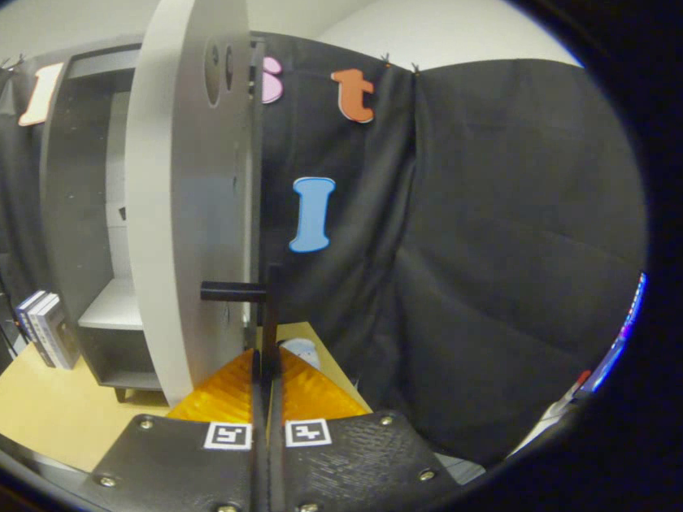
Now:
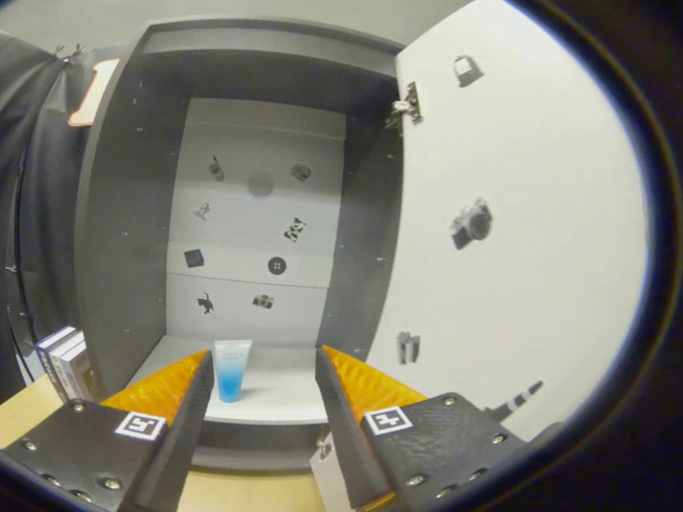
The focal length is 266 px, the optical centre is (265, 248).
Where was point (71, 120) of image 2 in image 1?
[21, 121]
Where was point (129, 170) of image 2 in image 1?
[71, 158]
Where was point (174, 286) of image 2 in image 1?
[114, 237]
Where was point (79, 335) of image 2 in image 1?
[50, 295]
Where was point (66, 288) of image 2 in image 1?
[33, 259]
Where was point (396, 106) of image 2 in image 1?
[239, 89]
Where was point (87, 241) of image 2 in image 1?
[51, 207]
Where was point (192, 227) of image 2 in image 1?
[121, 191]
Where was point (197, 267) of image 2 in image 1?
[128, 221]
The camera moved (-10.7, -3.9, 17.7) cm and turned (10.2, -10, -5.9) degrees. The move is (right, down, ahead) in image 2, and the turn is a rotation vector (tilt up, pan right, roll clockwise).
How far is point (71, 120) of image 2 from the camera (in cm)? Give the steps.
Same point in image 1: (21, 121)
Lens distortion: too large to triangulate
Depth by eye: about 46.6 cm
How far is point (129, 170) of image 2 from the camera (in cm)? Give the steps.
Same point in image 1: (71, 158)
Lens distortion: too large to triangulate
Depth by eye: about 31.4 cm
